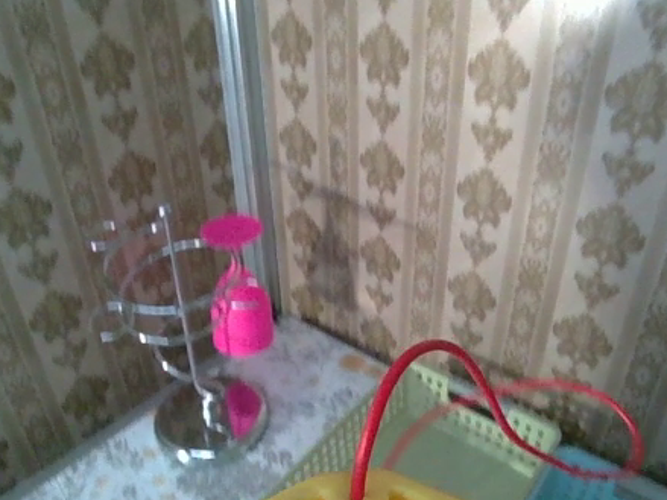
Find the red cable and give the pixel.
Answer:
(368,444)

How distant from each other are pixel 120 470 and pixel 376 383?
1.143ft

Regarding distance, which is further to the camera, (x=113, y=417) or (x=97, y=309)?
(x=113, y=417)

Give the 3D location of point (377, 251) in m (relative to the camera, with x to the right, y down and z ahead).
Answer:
(0.061, 0.003, 0.815)

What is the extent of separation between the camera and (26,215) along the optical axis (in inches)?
26.15

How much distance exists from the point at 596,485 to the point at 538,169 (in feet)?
1.11

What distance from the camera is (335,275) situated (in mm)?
893

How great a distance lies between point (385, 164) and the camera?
2.435 feet

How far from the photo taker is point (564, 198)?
0.60 metres

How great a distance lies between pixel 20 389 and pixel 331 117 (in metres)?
0.51

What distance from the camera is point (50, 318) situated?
72.6 cm

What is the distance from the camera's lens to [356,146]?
762mm

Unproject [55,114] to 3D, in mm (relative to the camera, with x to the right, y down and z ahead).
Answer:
(-301, -146, 654)

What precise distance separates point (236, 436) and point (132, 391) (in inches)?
8.54

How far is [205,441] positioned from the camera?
0.73 metres

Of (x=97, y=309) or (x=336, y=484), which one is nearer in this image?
(x=336, y=484)

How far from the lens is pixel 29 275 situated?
689mm

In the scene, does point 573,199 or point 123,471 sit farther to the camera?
point 123,471
